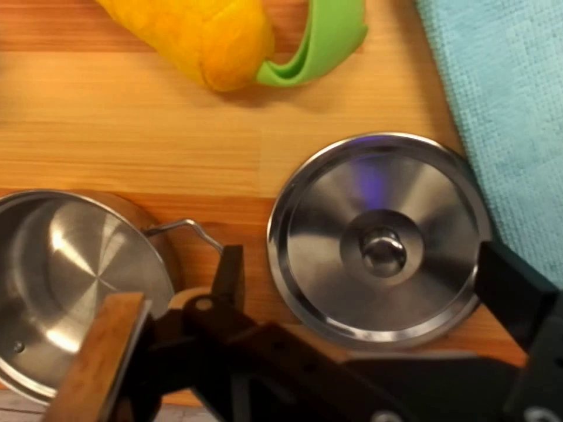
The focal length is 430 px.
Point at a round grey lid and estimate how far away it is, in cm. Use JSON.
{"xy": [325, 270], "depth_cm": 19.5}
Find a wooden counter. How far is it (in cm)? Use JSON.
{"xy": [178, 140], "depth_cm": 19.0}
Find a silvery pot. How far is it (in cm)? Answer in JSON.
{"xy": [61, 281], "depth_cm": 21.3}
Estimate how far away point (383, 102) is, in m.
0.176
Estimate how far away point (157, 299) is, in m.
0.208
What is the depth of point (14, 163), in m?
0.202
